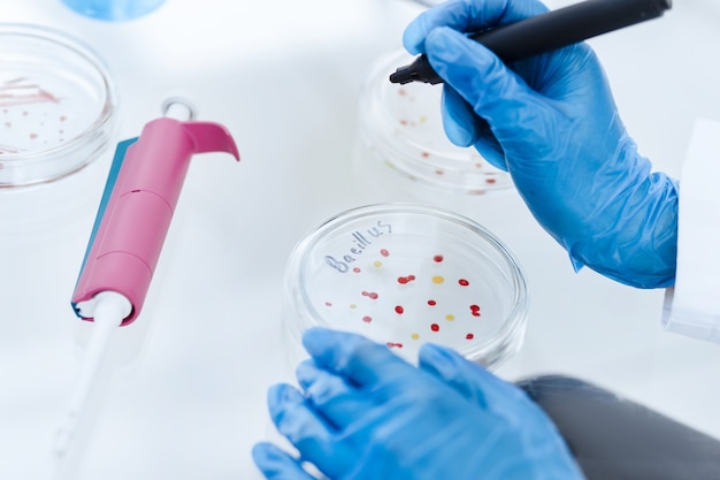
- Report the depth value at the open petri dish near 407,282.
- 0.580m
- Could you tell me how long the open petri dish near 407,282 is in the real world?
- 0.092m
